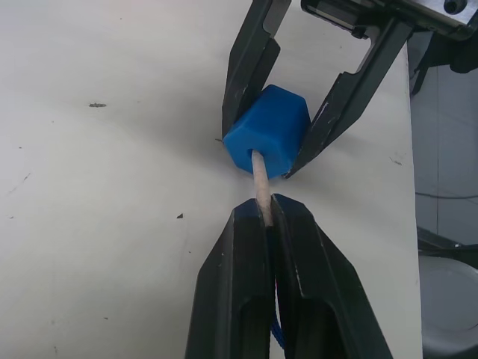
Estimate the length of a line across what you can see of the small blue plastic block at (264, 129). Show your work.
Physical size ≈ 2.8 cm
Edge pixels: (240, 118), (300, 145)
Size in pixels = sqrt((300 - 240)^2 + (145 - 118)^2) = 66 px
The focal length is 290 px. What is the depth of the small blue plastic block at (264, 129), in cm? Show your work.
Distance = focal length * physical size / size in pixels = 290 * 2.8 / 66 = 12.3 cm
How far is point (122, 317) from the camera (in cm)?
10.1
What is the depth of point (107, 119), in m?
0.145
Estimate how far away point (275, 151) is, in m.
0.118
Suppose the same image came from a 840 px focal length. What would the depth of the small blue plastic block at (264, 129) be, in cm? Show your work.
Distance = focal length * physical size / size in pixels = 840 * 2.8 / 66 = 35.6 cm
